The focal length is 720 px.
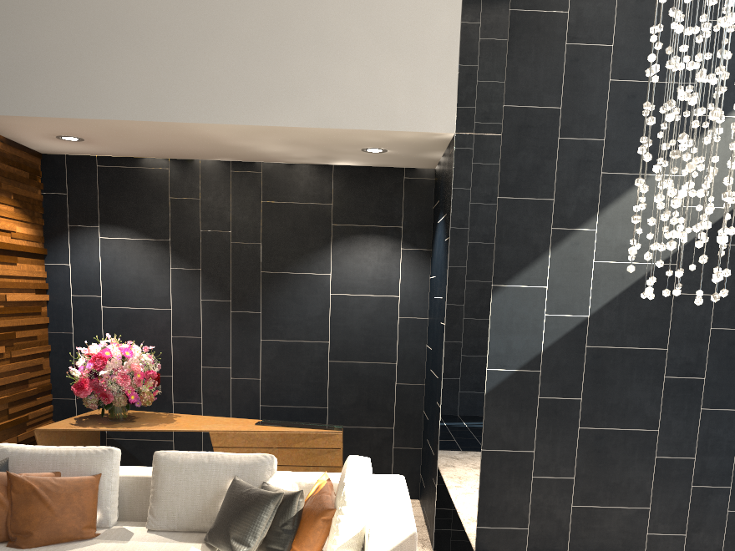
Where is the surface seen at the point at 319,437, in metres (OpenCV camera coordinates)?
(-0.36, 1.21, 5.33)

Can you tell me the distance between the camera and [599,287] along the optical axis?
4860 mm

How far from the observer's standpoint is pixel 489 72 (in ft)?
16.1

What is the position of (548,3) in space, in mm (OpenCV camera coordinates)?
(1120, -1637, 4907)

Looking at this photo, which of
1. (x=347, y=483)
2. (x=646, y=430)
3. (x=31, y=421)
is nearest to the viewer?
(x=347, y=483)

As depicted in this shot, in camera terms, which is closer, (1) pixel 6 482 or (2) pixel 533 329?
(1) pixel 6 482

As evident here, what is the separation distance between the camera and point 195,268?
20.2 ft

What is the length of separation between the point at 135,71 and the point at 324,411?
2.90 metres

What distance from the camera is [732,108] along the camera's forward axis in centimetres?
490

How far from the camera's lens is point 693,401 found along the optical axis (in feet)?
15.9

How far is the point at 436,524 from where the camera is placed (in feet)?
15.8

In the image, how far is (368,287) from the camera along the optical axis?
6.15 metres

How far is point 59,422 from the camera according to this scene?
5.32m

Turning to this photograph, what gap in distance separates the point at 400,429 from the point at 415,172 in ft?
6.99

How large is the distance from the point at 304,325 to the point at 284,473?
6.80 feet

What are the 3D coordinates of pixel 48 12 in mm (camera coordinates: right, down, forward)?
(-1964, -1572, 4896)

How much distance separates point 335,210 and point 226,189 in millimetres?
897

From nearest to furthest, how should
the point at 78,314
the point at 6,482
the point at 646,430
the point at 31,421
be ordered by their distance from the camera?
the point at 6,482 < the point at 646,430 < the point at 31,421 < the point at 78,314

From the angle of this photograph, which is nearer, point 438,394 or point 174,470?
point 174,470

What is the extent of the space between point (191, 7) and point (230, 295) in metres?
2.17

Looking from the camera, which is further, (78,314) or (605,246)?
(78,314)

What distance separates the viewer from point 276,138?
17.2 feet

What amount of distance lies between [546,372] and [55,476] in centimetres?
313
